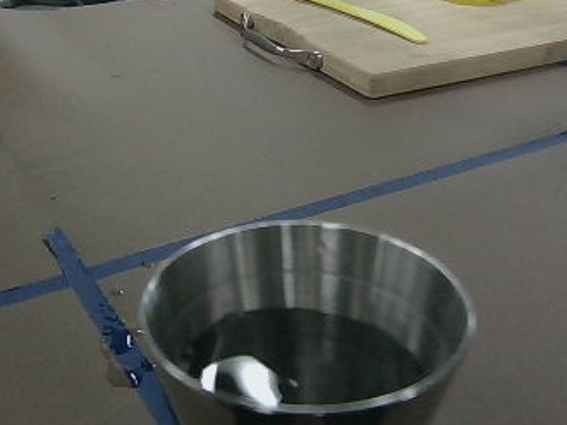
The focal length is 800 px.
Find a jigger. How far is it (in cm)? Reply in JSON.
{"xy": [308, 343], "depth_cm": 19.8}
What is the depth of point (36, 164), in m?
0.438
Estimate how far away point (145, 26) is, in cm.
66.6
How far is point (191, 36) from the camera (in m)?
0.643
